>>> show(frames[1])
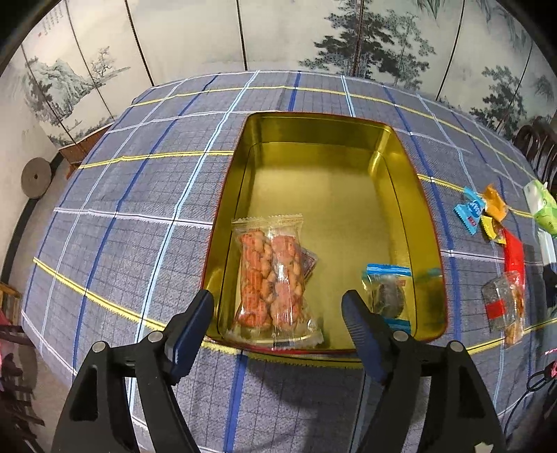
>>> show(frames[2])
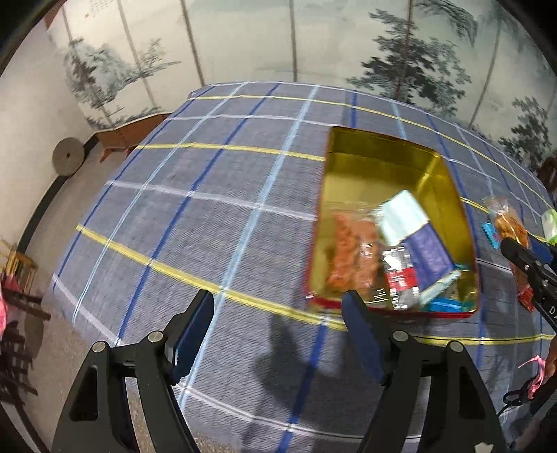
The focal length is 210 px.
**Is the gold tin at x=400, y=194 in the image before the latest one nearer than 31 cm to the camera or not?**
Yes.

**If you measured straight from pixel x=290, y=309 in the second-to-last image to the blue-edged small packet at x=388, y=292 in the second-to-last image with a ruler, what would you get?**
roughly 8.3 cm

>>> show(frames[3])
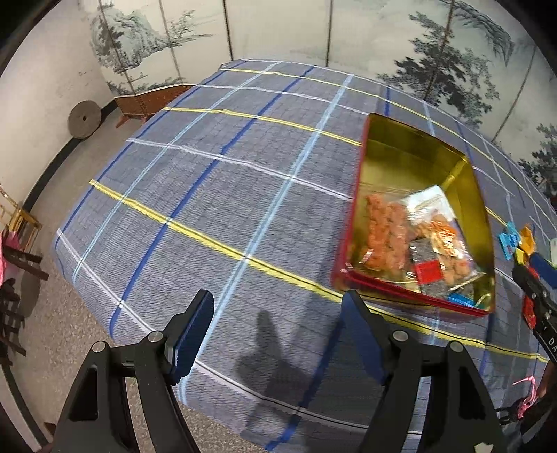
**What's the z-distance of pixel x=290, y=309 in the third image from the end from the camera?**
The camera is 12.3 cm from pixel x=290, y=309 in the third image from the end.

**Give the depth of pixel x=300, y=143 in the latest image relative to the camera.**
About 27.4 cm from the camera.

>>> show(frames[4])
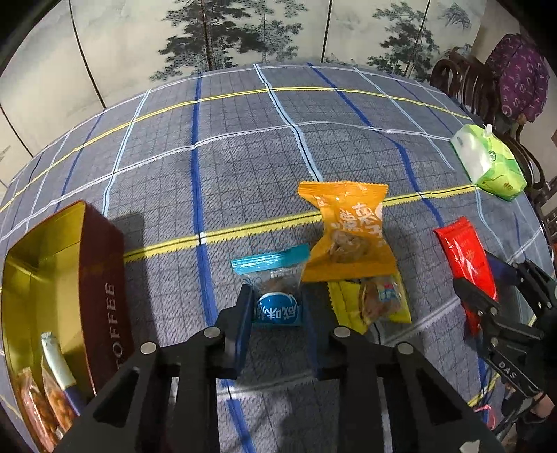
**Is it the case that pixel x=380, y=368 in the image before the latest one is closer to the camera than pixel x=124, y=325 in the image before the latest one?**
Yes.

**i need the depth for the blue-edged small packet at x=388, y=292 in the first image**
14.8 cm from the camera.

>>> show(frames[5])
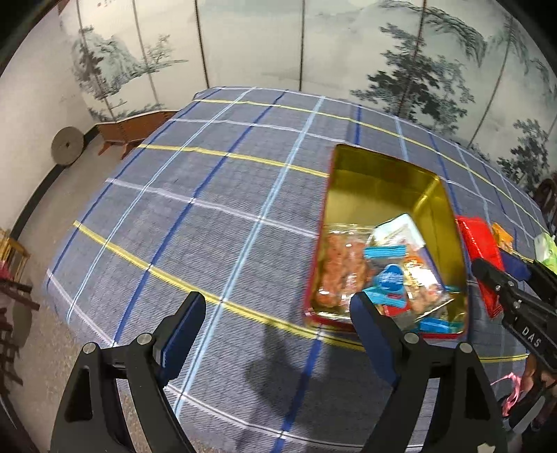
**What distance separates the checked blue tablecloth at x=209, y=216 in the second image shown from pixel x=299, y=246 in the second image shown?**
Roughly 11.6 cm.

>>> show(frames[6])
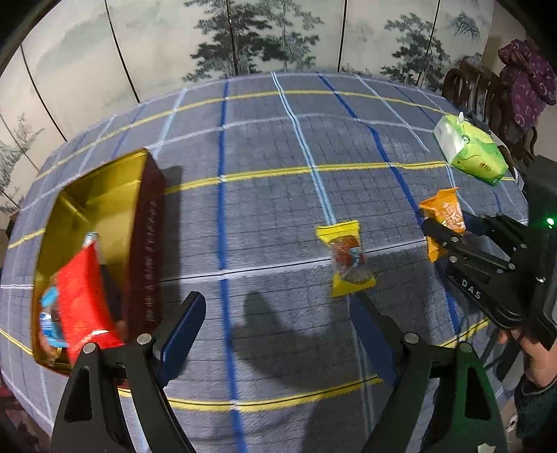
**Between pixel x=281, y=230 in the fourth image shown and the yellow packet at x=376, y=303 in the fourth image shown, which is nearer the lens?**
The yellow packet at x=376, y=303 in the fourth image shown is nearer.

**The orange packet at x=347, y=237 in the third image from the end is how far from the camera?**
It's roughly 12.5 cm from the lens.

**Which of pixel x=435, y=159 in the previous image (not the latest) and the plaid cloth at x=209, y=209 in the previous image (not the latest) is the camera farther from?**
It's pixel x=435, y=159 in the previous image (not the latest).

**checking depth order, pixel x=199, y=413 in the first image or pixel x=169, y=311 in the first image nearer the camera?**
That would be pixel x=199, y=413 in the first image.

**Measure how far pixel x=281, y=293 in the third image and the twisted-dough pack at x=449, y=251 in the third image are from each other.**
Looks like 16.4 cm.

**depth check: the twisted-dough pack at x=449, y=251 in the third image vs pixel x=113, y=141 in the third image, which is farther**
Pixel x=113, y=141 in the third image sits farther back.

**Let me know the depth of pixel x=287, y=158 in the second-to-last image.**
Approximately 32.6 cm.

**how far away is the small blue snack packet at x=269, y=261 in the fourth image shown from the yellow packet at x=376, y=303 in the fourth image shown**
Roughly 6.9 cm.

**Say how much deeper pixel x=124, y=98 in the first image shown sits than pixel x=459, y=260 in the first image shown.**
Around 64.4 cm, I think.

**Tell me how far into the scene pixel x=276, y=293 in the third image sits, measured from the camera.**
Looks like 18.5 cm.

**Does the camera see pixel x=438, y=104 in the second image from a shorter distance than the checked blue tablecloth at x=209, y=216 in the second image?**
No.

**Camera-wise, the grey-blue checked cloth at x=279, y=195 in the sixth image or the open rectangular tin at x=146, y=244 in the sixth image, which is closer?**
I'd say the open rectangular tin.

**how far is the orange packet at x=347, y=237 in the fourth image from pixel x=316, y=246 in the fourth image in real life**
~2.0 cm

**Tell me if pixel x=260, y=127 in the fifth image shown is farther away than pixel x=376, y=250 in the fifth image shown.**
Yes.

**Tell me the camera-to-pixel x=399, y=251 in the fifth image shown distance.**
Somewhere near 17.4 cm.

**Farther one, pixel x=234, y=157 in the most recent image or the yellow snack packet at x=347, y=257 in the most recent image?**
I'd go with pixel x=234, y=157 in the most recent image.

